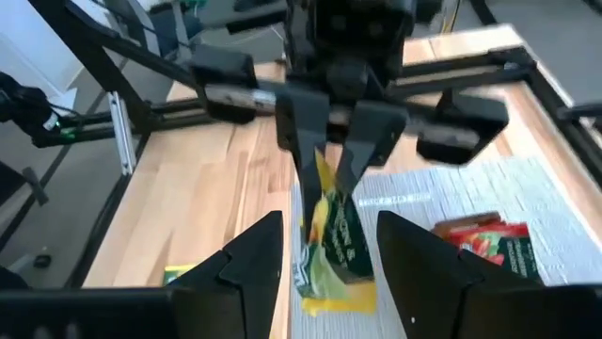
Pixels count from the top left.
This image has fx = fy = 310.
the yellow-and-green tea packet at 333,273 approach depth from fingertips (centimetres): 0.6
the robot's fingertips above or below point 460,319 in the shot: above
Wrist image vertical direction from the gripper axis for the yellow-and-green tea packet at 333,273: down
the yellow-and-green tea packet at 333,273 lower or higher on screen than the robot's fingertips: lower
